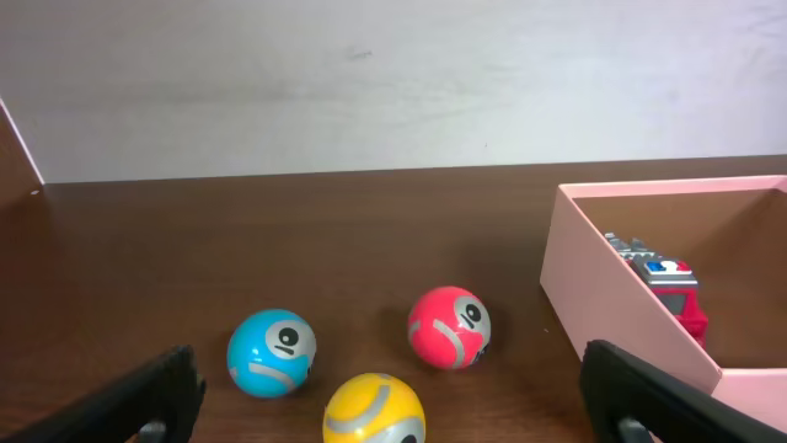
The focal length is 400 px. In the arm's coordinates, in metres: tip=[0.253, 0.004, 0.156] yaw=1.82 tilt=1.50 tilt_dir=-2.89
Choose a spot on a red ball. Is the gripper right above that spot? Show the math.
Red ball: at (449, 324)
Going straight down, the gripper lands: below the picture
Offset right in the picture ≈ 0.034 m
Offset up in the picture ≈ 0.132 m
Picture right, in the arm's axes = (cos(yaw), sin(yaw)) = (cos(1.82), sin(1.82)) = (-0.247, 0.969)
Picture up, in the arm's axes = (-sin(yaw), cos(yaw)) = (-0.969, -0.247)
Move = offset right * picture right + offset up * picture up = 0.034 * (-0.247, 0.969) + 0.132 * (-0.969, -0.247) = (-0.136, 0.000) m
Target = tip + move = (0.253, 0.004) + (-0.136, 0.000) = (0.117, 0.004) m
Length of the move = sqrt((-0.136)^2 + 0.000^2) = 0.136 m
Lined up (within 0.02 m)? 0.136 >= 0.02, so no
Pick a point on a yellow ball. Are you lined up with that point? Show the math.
Yellow ball: at (373, 411)
Going straight down, the gripper lands: below the picture
Offset right in the picture ≈ -0.014 m
Offset up in the picture ≈ 0.066 m
Picture right, in the arm's axes = (cos(yaw), sin(yaw)) = (cos(1.82), sin(1.82)) = (-0.247, 0.969)
Picture up, in the arm's axes = (-sin(yaw), cos(yaw)) = (-0.969, -0.247)
Move = offset right * picture right + offset up * picture up = -0.014 * (-0.247, 0.969) + 0.066 * (-0.969, -0.247) = (-0.060, -0.030) m
Target = tip + move = (0.253, 0.004) + (-0.060, -0.030) = (0.193, -0.026) m
Length of the move = sqrt((-0.060)^2 + (-0.030)^2) = 0.067 m
Lined up (within 0.02 m)? 0.067 >= 0.02, so no
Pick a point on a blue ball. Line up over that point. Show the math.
Blue ball: at (272, 351)
Going straight down, the gripper lands: below the picture
Offset right in the picture ≈ -0.080 m
Offset up in the picture ≈ 0.110 m
Picture right, in the arm's axes = (cos(yaw), sin(yaw)) = (cos(1.82), sin(1.82)) = (-0.247, 0.969)
Picture up, in the arm's axes = (-sin(yaw), cos(yaw)) = (-0.969, -0.247)
Move = offset right * picture right + offset up * picture up = -0.080 * (-0.247, 0.969) + 0.110 * (-0.969, -0.247) = (-0.087, -0.105) m
Target = tip + move = (0.253, 0.004) + (-0.087, -0.105) = (0.166, -0.101) m
Length of the move = sqrt((-0.087)^2 + (-0.105)^2) = 0.136 m
Lined up before moving (within 0.02 m)? 0.136 >= 0.02, so no
